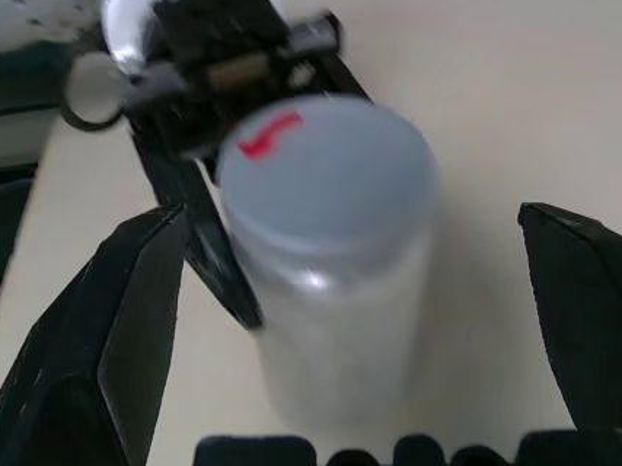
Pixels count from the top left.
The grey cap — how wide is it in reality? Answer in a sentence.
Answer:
The grey cap measures 4.9 cm across.
